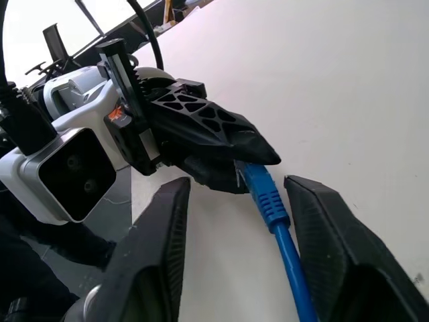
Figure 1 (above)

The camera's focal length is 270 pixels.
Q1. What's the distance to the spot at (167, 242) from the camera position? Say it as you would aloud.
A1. seven centimetres

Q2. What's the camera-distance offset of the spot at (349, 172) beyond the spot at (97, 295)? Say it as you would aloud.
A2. eleven centimetres

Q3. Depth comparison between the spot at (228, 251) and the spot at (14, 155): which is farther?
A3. the spot at (228, 251)

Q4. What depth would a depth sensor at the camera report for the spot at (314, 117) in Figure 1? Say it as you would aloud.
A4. twenty-two centimetres

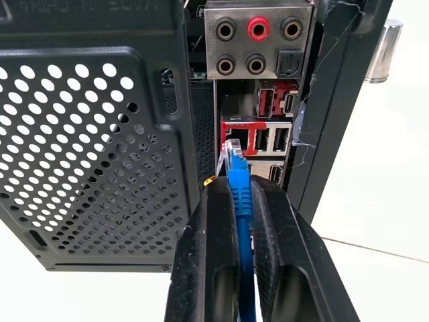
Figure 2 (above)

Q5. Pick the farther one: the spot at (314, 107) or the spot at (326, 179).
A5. the spot at (326, 179)

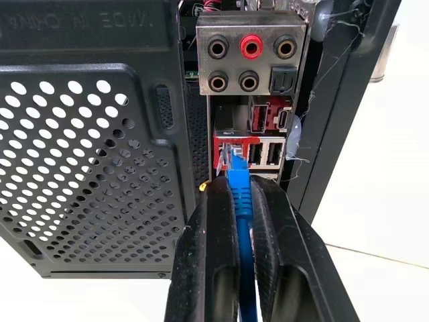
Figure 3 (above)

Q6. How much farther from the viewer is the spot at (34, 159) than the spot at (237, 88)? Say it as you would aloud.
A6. two centimetres

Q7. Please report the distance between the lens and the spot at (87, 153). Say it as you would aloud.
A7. twelve centimetres

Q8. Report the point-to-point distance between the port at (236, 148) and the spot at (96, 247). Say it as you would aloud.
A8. twelve centimetres

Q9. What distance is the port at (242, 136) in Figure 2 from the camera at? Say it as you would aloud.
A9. twelve centimetres

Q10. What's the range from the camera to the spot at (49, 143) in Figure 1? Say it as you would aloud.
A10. thirteen centimetres

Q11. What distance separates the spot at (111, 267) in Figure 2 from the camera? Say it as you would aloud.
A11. twenty centimetres

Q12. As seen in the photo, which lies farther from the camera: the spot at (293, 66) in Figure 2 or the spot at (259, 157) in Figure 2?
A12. the spot at (259, 157) in Figure 2

